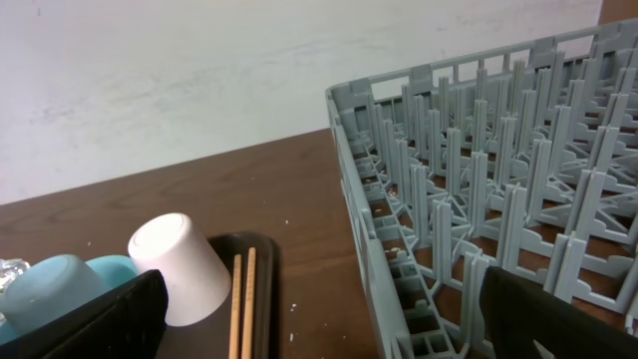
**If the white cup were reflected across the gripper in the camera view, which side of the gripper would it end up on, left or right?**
right

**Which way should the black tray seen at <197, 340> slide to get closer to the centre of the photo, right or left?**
right

